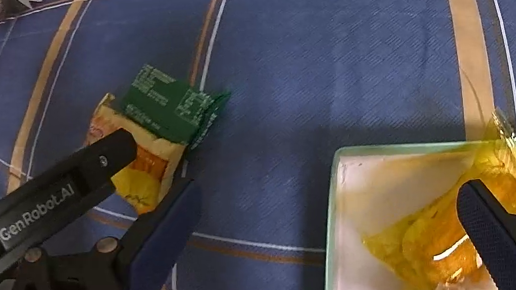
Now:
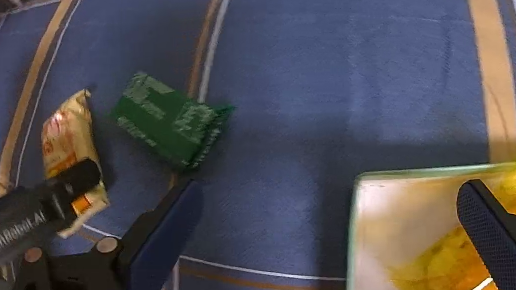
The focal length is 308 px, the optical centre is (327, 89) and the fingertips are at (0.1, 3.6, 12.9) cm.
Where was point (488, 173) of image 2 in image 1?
[461, 152]
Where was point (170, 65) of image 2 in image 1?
[173, 58]
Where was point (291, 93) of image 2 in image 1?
[281, 81]
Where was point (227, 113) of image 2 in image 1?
[223, 100]
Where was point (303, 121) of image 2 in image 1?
[292, 106]
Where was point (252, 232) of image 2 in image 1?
[243, 206]
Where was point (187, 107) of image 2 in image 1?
[189, 94]
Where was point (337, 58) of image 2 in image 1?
[323, 50]
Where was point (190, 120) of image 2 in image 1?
[190, 105]
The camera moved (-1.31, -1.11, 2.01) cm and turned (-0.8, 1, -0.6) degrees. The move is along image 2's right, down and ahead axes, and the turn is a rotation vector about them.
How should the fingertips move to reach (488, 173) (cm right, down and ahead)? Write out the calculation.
Match in image 1: (461, 152)
Lens distortion: too large to triangulate
Estimated depth ≈ 14.1 cm
Right of the camera ≈ 8.4 cm
Down from the camera ≈ 4.4 cm
From the fingertips = (right, down, depth) − fingertips = (8.4, 4.4, 14.1) − (0.1, 3.6, 12.9) = (8.3, 0.8, 1.2) cm
Between the fingers? no
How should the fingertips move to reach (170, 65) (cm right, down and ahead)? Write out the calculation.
Match in image 1: (173, 58)
Lens distortion: too large to triangulate
Estimated depth ≈ 20.4 cm
Right of the camera ≈ -11.5 cm
Down from the camera ≈ -1.8 cm
From the fingertips = (right, down, depth) − fingertips = (-11.5, -1.8, 20.4) − (0.1, 3.6, 12.9) = (-11.6, -5.4, 7.5) cm
Between the fingers? no
